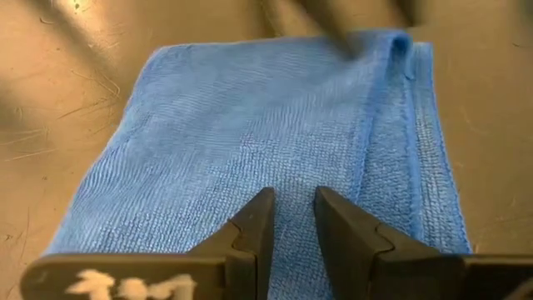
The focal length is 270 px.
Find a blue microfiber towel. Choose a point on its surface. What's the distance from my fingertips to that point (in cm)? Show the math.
Where the fingertips would meet: pixel (294, 197), depth ≈ 10.9 cm
Blue microfiber towel: pixel (254, 115), depth ≈ 13.2 cm
Forward = object depth − fingertip depth = 13.2 − 10.9 = 2.3 cm
Right of the fingertips ≈ -1.7 cm
Down from the fingertips ≈ -3.6 cm
Distance = √(forward² + right² + down²) = √(2.3² + (-1.7)² + (-3.6)²) = 4.6 cm
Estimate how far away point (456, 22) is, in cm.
13.6
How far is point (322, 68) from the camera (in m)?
0.14
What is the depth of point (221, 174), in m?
0.12
